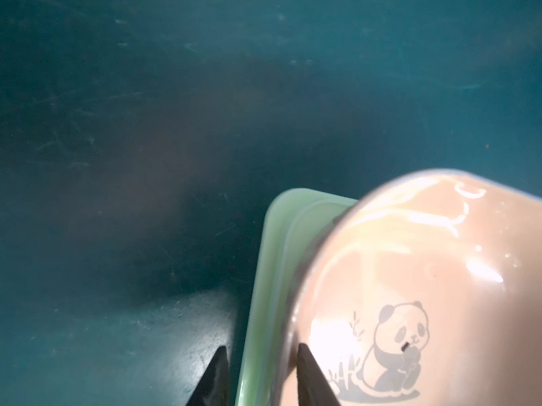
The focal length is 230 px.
The segment joining the surface at column 44, row 169 and the surface at column 147, row 156 has a length of 4 cm.
Measured from the camera, the surface at column 21, row 237 is 9 cm away.
The image puts the surface at column 410, row 222 at a depth of 12 cm.
Measured from the camera, the surface at column 44, row 169 is 10 cm away.
The surface at column 32, row 310 has a depth from the camera of 10 cm.
The range from the camera to the surface at column 147, row 156 is 11 cm.
Taking depth into account, the surface at column 410, row 222 and the surface at column 32, row 310 are 18 cm apart.
